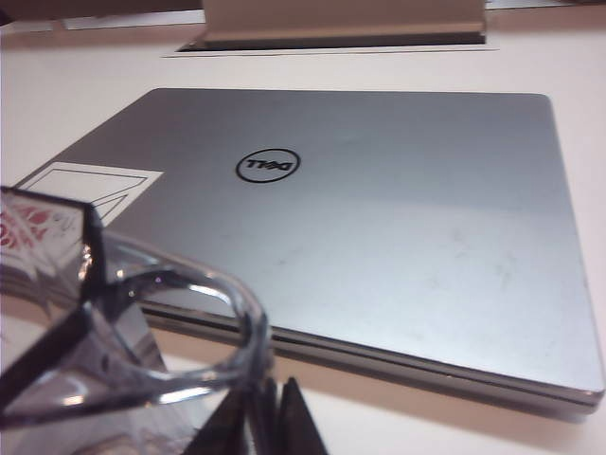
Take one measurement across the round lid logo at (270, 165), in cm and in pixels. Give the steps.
Actual size ≈ 3.9 cm
Edges: (237, 165), (298, 165)
Size in pixels = 298 − 237 = 61 px
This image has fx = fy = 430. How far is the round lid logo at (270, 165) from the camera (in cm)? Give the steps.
Depth = focal length × actual size ÷ size in pixels = 430 × 3.9 ÷ 61 = 27.5 cm
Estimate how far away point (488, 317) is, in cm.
15.9
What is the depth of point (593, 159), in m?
0.264
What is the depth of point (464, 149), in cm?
25.0
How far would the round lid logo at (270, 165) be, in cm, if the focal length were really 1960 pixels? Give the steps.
Depth = focal length × actual size ÷ size in pixels = 1960 × 3.9 ÷ 61 = 125.3 cm
